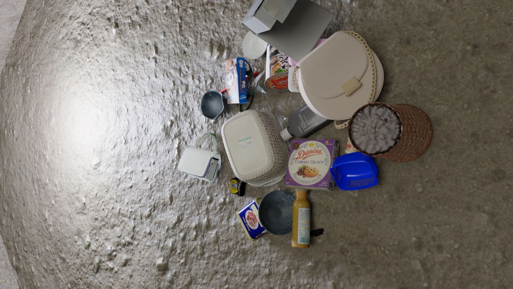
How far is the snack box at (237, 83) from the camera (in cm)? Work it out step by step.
Edge pixels: (235, 58), (237, 103)
Actual size: about 15.6 cm
Apparent size = sqrt((237 - 235)^2 + (103 - 58)^2) = 45 px
Focal length: about 370 px
Depth = focal length * actual size / apparent size = 370 * 15.6 / 45 = 128.3 cm
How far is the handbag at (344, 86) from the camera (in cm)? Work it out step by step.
Edge pixels: (308, 107), (373, 51)
Actual size: about 23.0 cm
Apparent size = sqrt((373 - 308)^2 + (107 - 51)^2) = 86 px
Depth = focal length * actual size / apparent size = 370 * 23.0 / 86 = 99.0 cm
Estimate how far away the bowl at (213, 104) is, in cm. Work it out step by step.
Edge pixels: (213, 89), (213, 119)
Actual size: about 10.9 cm
Apparent size = 119 - 89 = 30 px
Depth = focal length * actual size / apparent size = 370 * 10.9 / 30 = 134.4 cm
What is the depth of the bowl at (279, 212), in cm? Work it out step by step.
Edge pixels: (277, 190), (277, 235)
Actual size: about 14.0 cm
Apparent size = 235 - 190 = 45 px
Depth = focal length * actual size / apparent size = 370 * 14.0 / 45 = 115.1 cm
